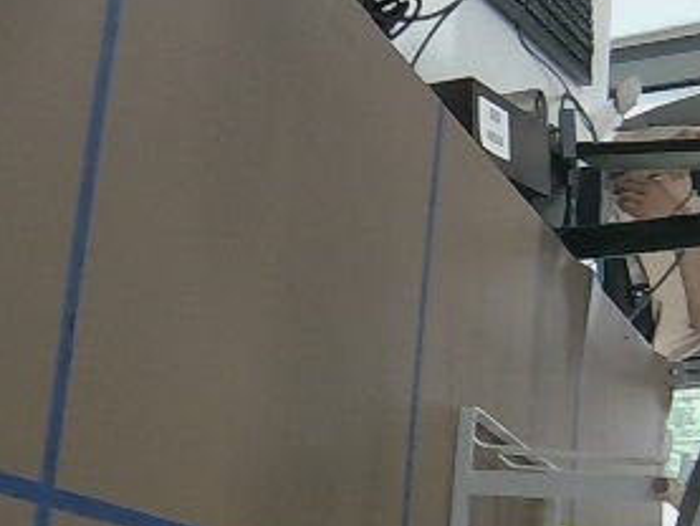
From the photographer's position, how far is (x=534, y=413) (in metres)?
1.150

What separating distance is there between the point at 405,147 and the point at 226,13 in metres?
0.253

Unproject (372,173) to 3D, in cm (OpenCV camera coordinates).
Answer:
(1.6, -6.4, 87.0)

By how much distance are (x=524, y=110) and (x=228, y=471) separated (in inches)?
29.09

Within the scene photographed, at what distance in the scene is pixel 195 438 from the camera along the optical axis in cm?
64.3

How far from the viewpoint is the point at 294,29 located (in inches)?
30.72

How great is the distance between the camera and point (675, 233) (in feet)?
4.695

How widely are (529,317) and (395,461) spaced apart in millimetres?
332

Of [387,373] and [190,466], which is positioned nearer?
[190,466]

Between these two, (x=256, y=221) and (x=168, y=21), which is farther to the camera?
(x=256, y=221)

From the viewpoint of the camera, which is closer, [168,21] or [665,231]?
[168,21]

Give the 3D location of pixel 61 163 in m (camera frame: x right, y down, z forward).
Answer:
(-0.138, -0.048, 0.565)

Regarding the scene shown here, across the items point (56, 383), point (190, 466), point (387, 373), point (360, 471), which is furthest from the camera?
point (387, 373)

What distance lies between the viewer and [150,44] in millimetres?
636

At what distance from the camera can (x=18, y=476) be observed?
51.8 cm

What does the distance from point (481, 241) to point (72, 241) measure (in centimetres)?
54.7

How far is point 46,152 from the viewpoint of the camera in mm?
554

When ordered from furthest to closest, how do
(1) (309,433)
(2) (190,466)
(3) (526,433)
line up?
(3) (526,433) > (1) (309,433) > (2) (190,466)

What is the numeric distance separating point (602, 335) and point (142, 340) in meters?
0.860

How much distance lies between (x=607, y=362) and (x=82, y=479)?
0.932 m

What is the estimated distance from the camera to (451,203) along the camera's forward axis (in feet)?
3.275

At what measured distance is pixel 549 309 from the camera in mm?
1210

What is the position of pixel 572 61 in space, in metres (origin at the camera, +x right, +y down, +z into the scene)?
(0.297, -0.268, 1.650)
